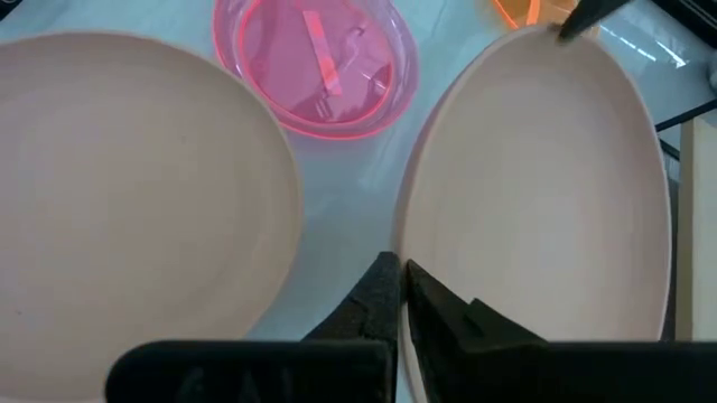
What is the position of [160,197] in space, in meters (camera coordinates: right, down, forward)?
(-0.118, -0.004, 0.215)

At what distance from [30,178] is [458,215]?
0.735 feet

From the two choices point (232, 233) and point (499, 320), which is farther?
point (232, 233)

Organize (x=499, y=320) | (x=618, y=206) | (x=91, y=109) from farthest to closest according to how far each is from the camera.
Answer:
(x=91, y=109), (x=618, y=206), (x=499, y=320)

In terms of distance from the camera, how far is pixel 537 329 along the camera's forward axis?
16.3 cm

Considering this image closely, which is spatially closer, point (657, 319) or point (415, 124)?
point (657, 319)

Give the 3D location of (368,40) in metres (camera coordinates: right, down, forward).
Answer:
(0.007, -0.132, 0.294)

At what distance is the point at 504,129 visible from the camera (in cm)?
15.0

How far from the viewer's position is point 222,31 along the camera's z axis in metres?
0.247

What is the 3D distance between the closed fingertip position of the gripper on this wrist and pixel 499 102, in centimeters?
8.3

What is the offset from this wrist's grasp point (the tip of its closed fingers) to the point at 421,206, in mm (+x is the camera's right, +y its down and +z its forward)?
(11, -18, 18)

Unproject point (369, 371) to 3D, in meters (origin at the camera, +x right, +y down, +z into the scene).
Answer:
(0.001, 0.017, 0.036)

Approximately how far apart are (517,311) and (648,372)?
133 mm

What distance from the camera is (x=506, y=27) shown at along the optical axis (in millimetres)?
361

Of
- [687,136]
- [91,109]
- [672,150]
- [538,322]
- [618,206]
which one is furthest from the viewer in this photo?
[672,150]

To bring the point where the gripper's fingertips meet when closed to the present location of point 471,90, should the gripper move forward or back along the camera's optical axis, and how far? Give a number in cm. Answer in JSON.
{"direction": "forward", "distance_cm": 2.6}

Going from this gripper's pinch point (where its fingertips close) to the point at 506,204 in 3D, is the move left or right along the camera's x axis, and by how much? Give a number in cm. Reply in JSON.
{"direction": "right", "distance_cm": 5.3}

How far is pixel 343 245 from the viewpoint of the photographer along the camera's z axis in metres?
0.247

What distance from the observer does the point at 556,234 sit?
17.2 cm

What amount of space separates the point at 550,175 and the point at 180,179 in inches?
8.06

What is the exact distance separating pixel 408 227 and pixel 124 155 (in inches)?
7.48

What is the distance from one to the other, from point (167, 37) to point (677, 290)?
0.436m

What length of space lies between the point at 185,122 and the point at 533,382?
0.795 ft

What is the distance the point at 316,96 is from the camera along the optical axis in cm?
26.6

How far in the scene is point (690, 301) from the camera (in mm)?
288

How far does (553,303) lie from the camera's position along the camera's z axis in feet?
0.555

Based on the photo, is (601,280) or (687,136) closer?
(601,280)
